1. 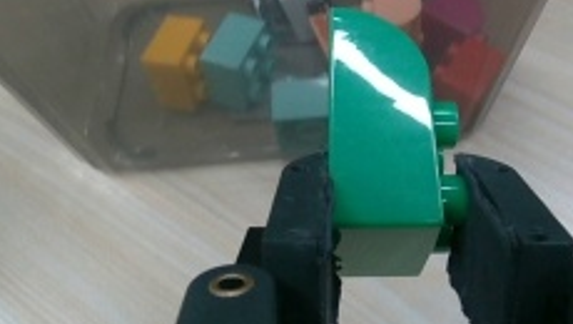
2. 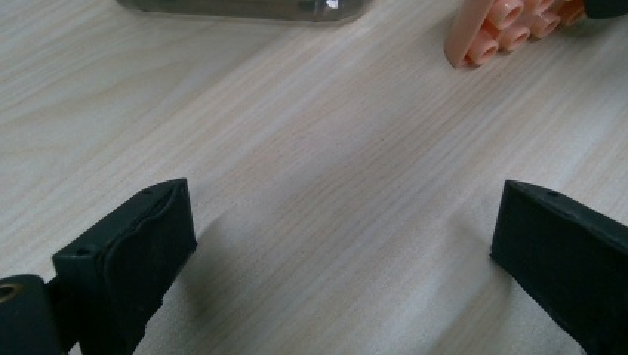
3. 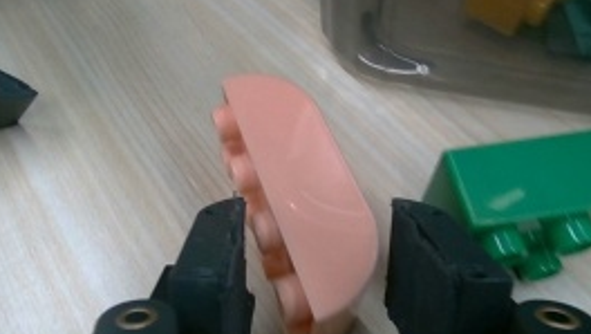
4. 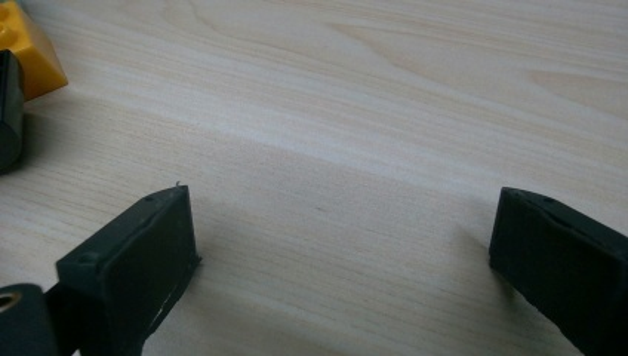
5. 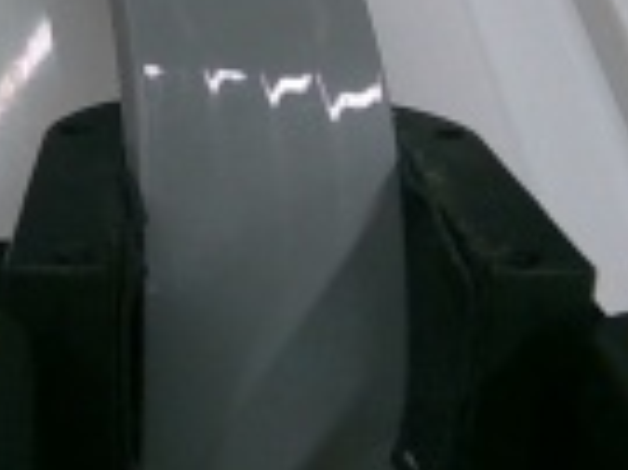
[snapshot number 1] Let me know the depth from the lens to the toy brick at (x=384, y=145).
0.097 meters

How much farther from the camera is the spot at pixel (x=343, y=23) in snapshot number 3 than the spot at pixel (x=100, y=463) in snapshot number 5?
0.067 meters

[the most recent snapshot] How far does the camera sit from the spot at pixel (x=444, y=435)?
0.083 meters

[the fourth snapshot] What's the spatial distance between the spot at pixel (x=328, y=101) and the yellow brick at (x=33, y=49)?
0.107 meters

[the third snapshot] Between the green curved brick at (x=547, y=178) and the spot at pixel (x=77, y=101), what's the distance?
0.140 meters

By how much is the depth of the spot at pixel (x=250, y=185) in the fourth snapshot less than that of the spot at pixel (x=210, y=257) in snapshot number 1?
0.124 meters

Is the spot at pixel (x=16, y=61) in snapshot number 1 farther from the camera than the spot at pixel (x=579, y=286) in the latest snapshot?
yes

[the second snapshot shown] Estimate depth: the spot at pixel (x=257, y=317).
0.092 meters

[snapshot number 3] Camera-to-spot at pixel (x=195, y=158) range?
0.147 meters

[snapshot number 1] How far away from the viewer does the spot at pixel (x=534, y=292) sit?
0.070 meters

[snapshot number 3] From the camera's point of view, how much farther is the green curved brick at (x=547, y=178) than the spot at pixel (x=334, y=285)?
0.021 meters

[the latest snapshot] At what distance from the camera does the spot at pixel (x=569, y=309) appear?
0.078 meters

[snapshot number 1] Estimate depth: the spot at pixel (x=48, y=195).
0.258 meters

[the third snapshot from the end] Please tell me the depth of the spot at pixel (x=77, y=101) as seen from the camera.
0.161 meters

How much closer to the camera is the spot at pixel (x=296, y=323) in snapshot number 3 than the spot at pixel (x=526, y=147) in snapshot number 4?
0.029 meters

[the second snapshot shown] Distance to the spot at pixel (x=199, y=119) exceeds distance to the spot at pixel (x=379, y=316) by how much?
0.029 meters

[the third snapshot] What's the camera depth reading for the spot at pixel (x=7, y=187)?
0.142 meters

